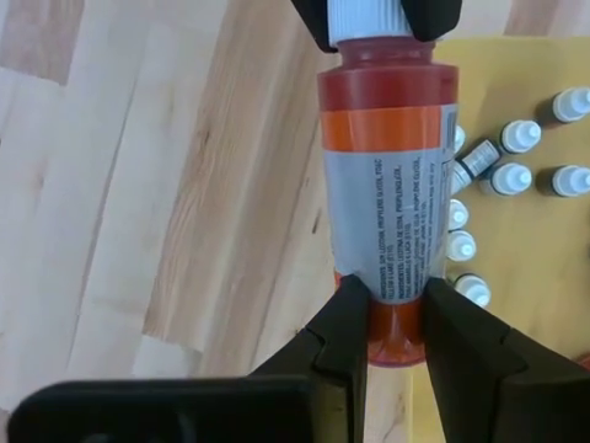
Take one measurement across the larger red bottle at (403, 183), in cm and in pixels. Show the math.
Physical span ≈ 3.0 cm
Opposite edges: (327, 183), (449, 183)
Span in pixels = 449 − 327 = 122 px
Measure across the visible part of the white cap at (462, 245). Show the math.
Physical span ≈ 1.7 cm
Opposite edges: (462, 230), (462, 261)
Span in pixels = 261 − 230 = 31 px
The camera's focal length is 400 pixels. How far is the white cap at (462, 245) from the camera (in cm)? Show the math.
Distance from the camera = focal length × physical span / span in pixels = 400 × 1.7 / 31 = 21.9 cm
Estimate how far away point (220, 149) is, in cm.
25.9
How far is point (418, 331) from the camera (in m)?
0.103
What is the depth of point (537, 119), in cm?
25.8
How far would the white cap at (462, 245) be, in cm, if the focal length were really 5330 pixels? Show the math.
Distance from the camera = focal length × physical span / span in pixels = 5330 × 1.7 / 31 = 292.3 cm
